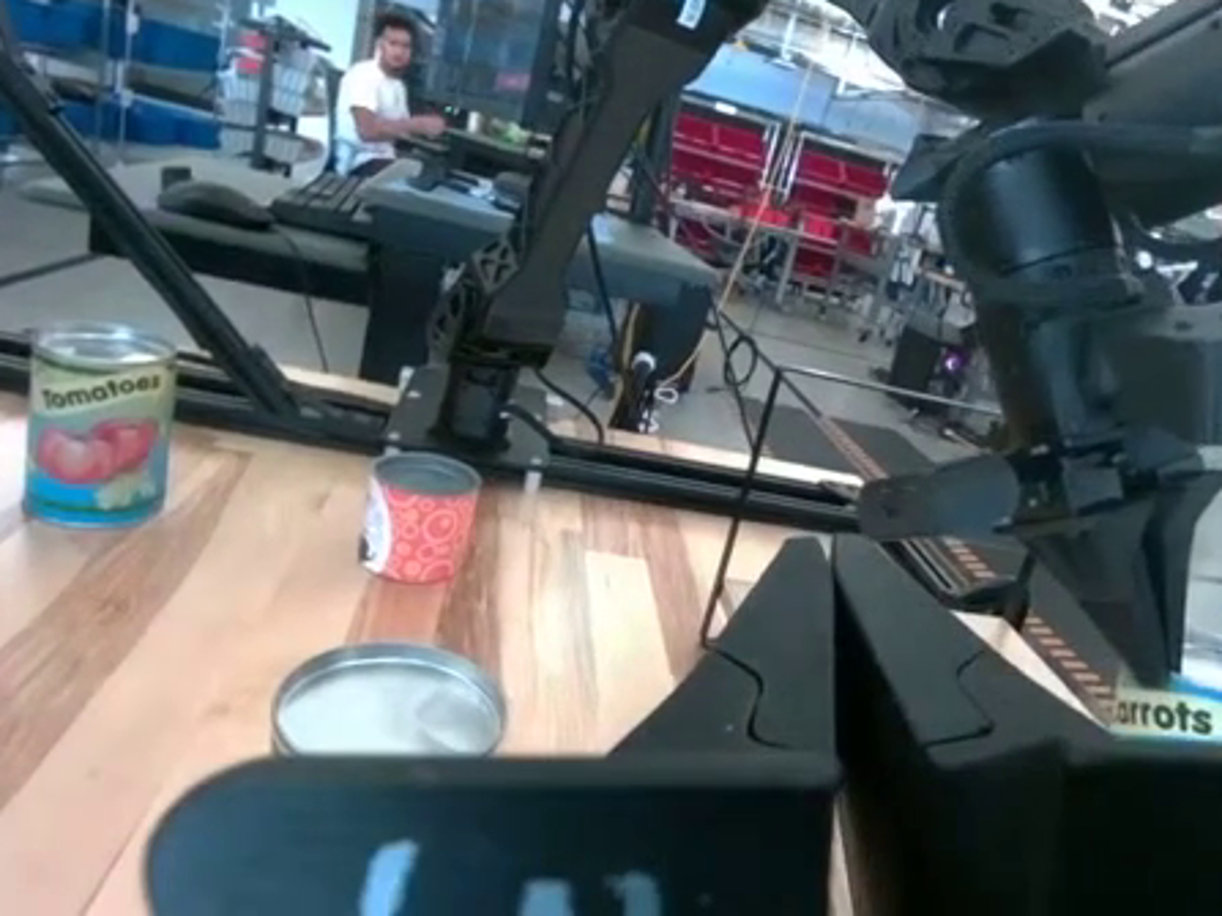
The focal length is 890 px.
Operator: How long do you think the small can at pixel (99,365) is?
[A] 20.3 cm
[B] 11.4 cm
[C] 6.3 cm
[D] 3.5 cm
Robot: [B]
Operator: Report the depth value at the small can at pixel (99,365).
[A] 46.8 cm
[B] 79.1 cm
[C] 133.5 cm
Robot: [A]
